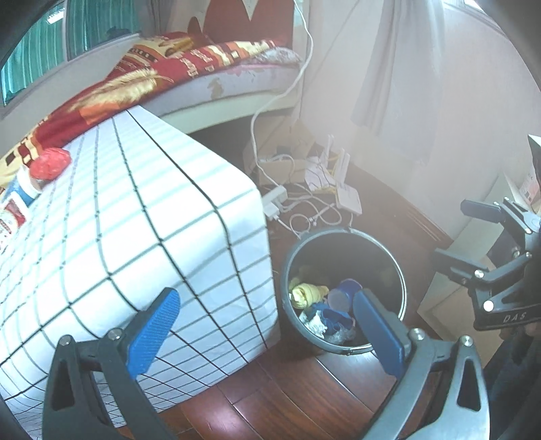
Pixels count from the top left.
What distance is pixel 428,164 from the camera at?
57.2 cm.
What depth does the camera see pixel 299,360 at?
44.5 cm.
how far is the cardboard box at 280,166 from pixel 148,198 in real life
70.1 cm.
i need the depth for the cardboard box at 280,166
79.7 cm.
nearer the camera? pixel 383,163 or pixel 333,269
Pixel 333,269.
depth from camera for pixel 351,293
43.1 cm.
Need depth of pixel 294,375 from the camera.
41.7 cm.
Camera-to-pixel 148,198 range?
15.5 cm.
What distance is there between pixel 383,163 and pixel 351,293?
61.3 cm.
